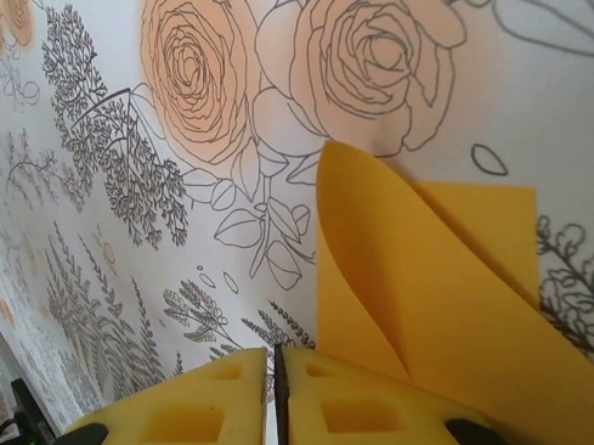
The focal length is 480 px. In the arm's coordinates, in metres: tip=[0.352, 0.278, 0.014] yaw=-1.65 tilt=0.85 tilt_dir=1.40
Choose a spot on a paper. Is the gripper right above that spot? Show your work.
Paper: pixel (473, 344)
Where the gripper would land: (290, 357)
Error right in the image ≈ 0.035 m
Error up in the image ≈ 0.025 m
Image right, in the arm's axes = (cos(yaw), sin(yaw)) = (cos(-1.65), sin(-1.65)) = (-0.079, -0.997)
Image up, in the arm's axes = (-sin(yaw), cos(yaw)) = (0.997, -0.079)
Move = error right * image right + error up * image up = 0.035 * (-0.079, -0.997) + 0.025 * (0.997, -0.079) = (0.022, -0.037) m
Goal = tip + move = (0.352, 0.278) + (0.022, -0.037) = (0.374, 0.241) m
Length of the move = sqrt(0.022^2 + (-0.037)^2) = 0.043 m
Lined up (within 0.02 m)? 0.043 >= 0.02, so no
